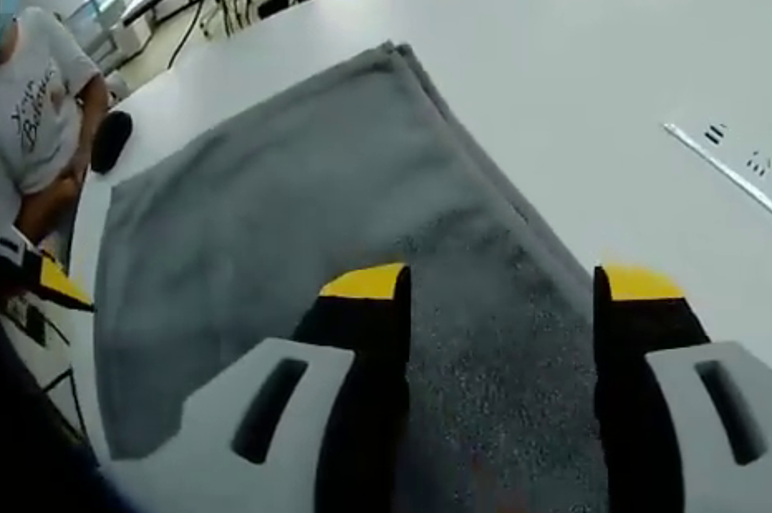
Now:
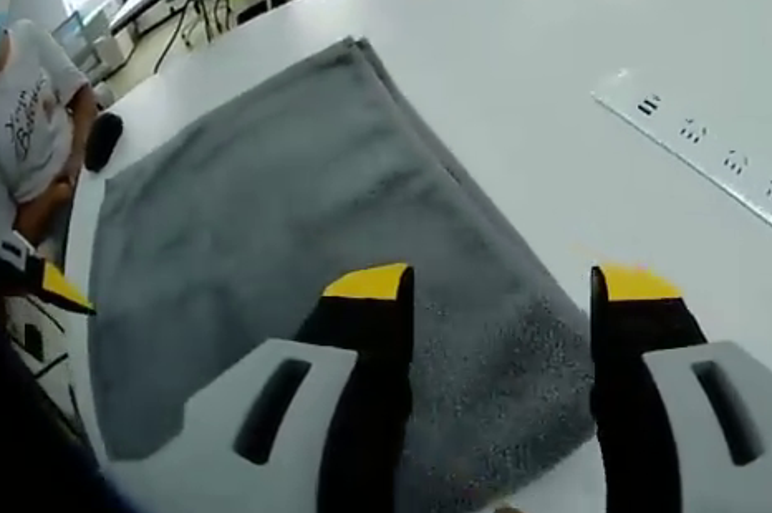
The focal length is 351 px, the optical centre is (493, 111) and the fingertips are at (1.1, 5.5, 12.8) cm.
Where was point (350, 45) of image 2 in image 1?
[390, 51]
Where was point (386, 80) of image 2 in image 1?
[431, 92]
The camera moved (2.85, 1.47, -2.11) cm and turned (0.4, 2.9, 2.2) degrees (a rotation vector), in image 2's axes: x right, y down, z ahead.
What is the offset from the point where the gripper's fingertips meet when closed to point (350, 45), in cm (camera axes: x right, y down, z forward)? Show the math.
Same point in image 1: (390, 51)
Lens distortion: too large to triangulate
Depth ≈ 31.5 cm
Right of the camera ≈ -13.9 cm
Down from the camera ≈ -6.4 cm
From the fingertips = (right, down, depth) − fingertips = (-13.9, -6.4, 31.5) − (1.1, 5.5, 12.8) = (-15.0, -11.9, 18.7) cm
Would closing now pinch that exact spot? no
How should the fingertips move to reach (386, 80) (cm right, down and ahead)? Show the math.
Same point in image 1: (431, 92)
Lens distortion: too large to triangulate
Depth ≈ 29.7 cm
Right of the camera ≈ -9.4 cm
Down from the camera ≈ -2.8 cm
From the fingertips = (right, down, depth) − fingertips = (-9.4, -2.8, 29.7) − (1.1, 5.5, 12.8) = (-10.5, -8.3, 16.9) cm
Would closing now pinch that exact spot? no
